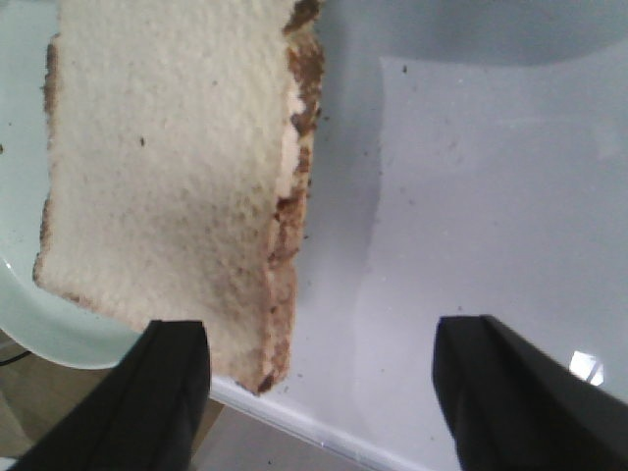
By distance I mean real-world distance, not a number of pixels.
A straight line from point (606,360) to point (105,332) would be 0.201 m long.
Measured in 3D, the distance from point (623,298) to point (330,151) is 0.101 m.
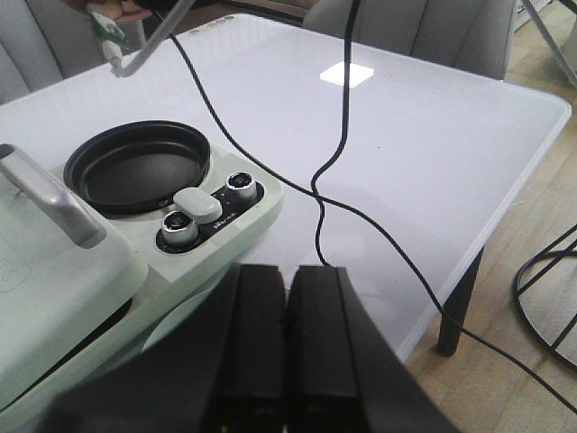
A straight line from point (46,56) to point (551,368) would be 1.662 m long.
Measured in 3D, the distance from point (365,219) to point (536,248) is 1.300 m.
